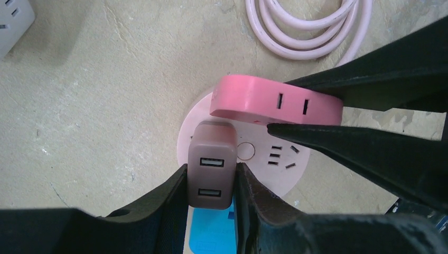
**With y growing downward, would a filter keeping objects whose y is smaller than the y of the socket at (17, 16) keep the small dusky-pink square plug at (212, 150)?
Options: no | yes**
no

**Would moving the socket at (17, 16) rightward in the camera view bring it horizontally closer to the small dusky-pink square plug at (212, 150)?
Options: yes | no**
yes

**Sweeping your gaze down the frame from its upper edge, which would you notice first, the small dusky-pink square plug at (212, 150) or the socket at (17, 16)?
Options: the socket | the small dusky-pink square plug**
the socket

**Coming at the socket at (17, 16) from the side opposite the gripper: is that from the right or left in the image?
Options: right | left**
left

